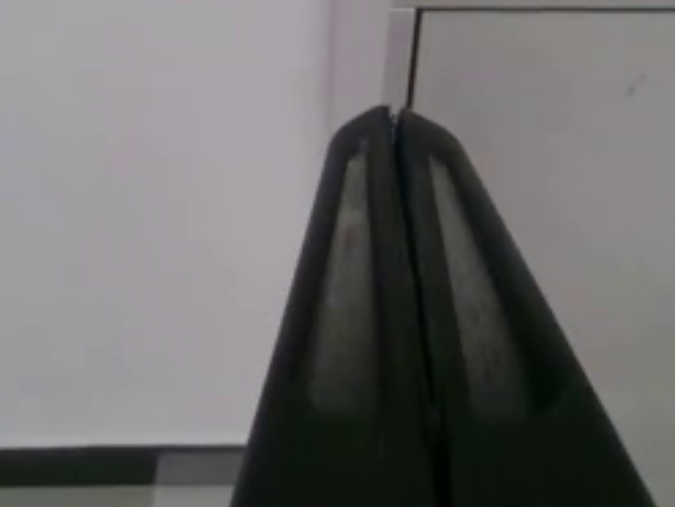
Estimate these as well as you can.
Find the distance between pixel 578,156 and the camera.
~0.286 m
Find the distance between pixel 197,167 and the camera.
~0.572 m
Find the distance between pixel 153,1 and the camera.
~0.492 m
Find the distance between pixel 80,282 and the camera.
~0.639 m
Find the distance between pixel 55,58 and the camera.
~0.514 m
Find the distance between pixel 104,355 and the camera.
~0.695 m
